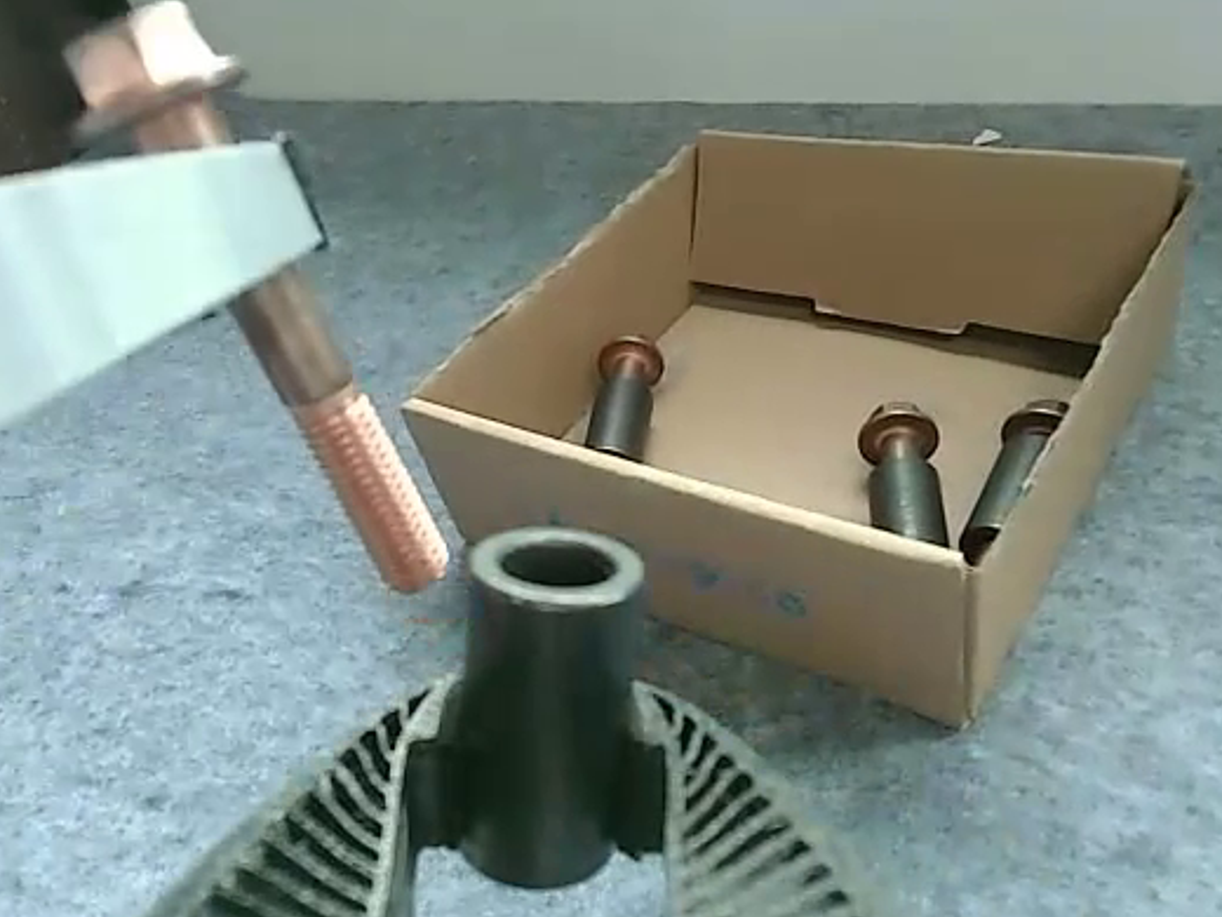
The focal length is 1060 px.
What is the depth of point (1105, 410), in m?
0.25
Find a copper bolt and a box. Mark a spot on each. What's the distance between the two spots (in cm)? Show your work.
Copper bolt: pixel (146, 71), depth ≈ 11.4 cm
Box: pixel (809, 280), depth ≈ 34.1 cm
Gap in the image plane ≈ 11.8 cm
Depth gap = 34.1 - 11.4 = 22.7 cm
Total distance = √(gap in the image plane² + depth gap²) = √(11.8² + 22.7²) = 25.6 cm
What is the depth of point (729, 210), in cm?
34.9
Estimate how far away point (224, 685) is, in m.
0.29
